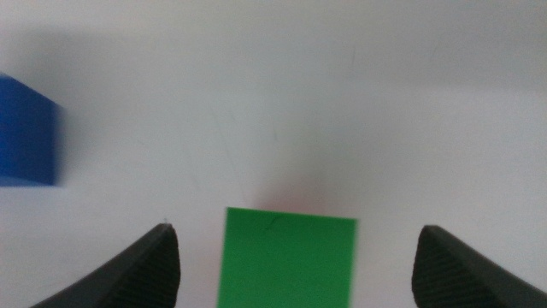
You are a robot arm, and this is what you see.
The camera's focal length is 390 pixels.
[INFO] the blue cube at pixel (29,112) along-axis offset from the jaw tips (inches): 4
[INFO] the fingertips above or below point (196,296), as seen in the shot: above
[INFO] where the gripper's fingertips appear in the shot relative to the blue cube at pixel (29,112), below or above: below
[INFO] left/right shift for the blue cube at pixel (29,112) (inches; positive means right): -6
